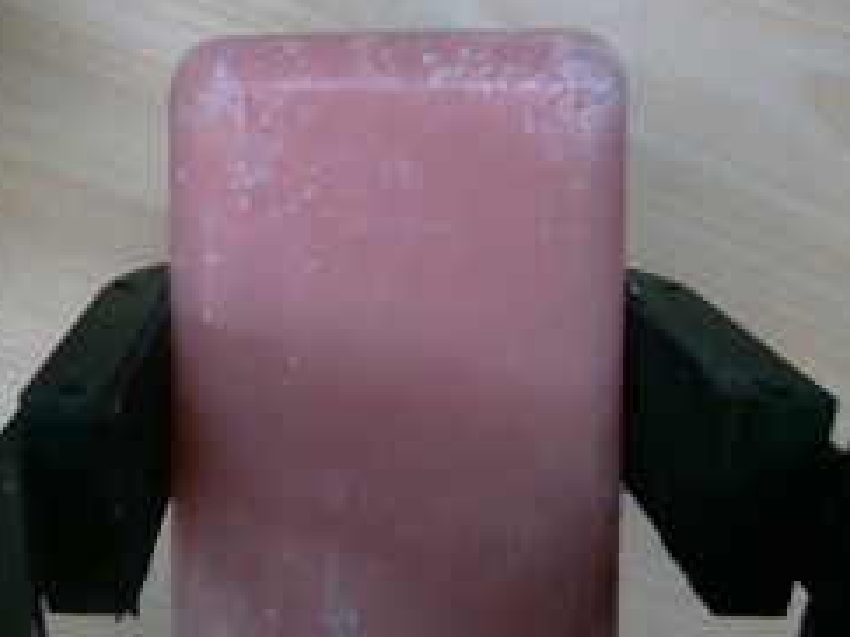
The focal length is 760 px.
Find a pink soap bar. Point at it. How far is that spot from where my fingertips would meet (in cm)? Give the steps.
Where the fingertips would meet: pixel (384, 316), depth: about 11.2 cm
Pink soap bar: pixel (400, 159), depth: about 8.1 cm
Ahead = object depth - fingertip depth = 8.1 - 11.2 = -3.1 cm
Right of the fingertips: about -0.1 cm
Down from the fingertips: about -1.9 cm
Distance = sqrt(ahead^2 + right^2 + down^2) = sqrt((-3.1)^2 + (-0.1)^2 + (-1.9)^2) = 3.6 cm
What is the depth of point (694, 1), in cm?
15.0
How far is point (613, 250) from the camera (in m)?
0.082
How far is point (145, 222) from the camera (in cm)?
15.4
